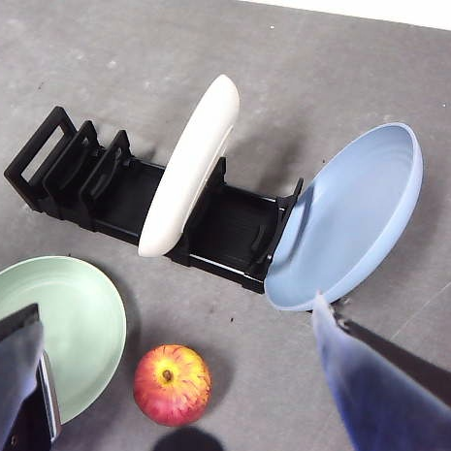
What is the length of the cream-white plate at pixel (189,164) at its widest or tallest, whichever is longer? (Unit: centimetres)
18.0 cm.

How far is the blue plate at pixel (349,216) from me, looking through this camera? (Unit: centimetres)
41.8 cm.

Which is farther from the spot the photo was taken from, the cream-white plate at pixel (189,164) or the plate rack?
The plate rack.

